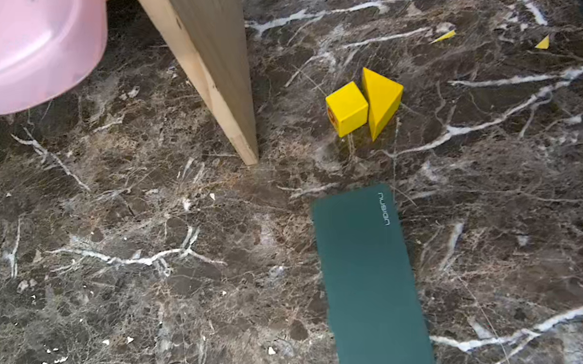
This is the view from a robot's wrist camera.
Pixel (349, 297): more than 0.2 m from the lens or not? Write 1 for yes and 0 for no.

1

Pixel (527, 78): more than 0.2 m from the lens or not? Write 1 for yes and 0 for no.

1

Pixel (183, 311): more than 0.2 m from the lens or not? Write 1 for yes and 0 for no.

1

Pixel (315, 166): more than 0.24 m from the lens or not? Write 1 for yes and 0 for no.

1

Pixel (453, 9): more than 0.3 m from the lens or not? Write 1 for yes and 0 for no.

1

Pixel (515, 267): more than 0.1 m from the lens or not? Write 1 for yes and 0 for no.

1

